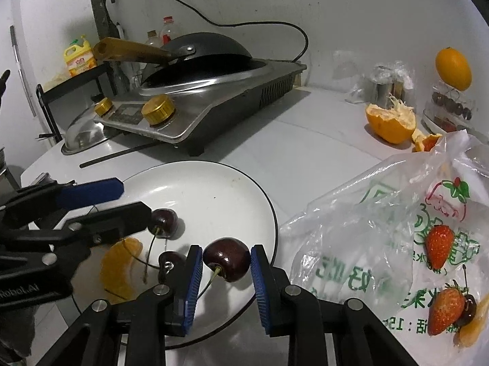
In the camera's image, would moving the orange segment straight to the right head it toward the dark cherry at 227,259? yes
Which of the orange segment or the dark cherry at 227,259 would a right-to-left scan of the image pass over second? the orange segment
